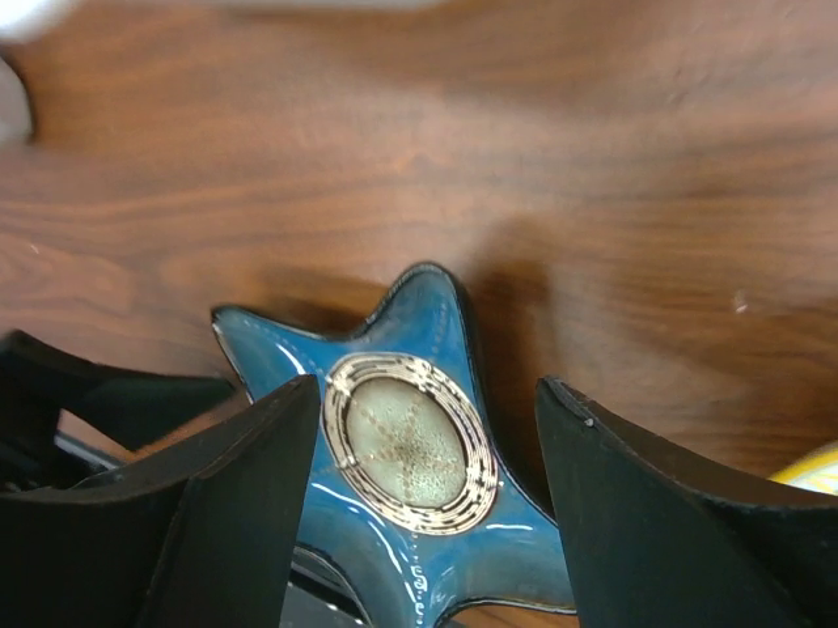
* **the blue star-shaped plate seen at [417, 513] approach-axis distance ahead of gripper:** 1.3 cm
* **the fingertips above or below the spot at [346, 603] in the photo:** Above
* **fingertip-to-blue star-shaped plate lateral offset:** Left 0.5 cm
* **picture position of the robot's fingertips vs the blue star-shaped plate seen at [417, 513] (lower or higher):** Higher
